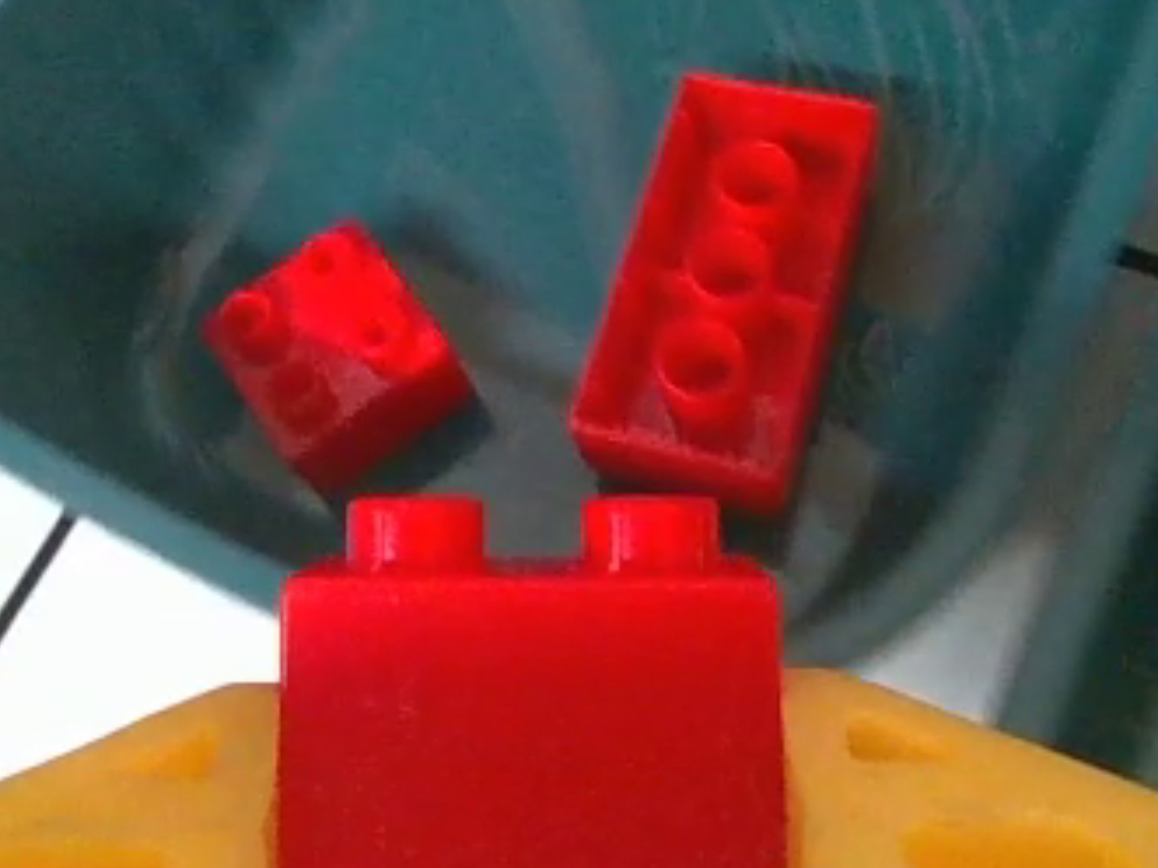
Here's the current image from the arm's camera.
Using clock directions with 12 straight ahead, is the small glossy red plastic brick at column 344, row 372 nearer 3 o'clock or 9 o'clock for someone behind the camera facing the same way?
9 o'clock
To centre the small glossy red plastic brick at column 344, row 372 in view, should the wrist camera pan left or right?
left
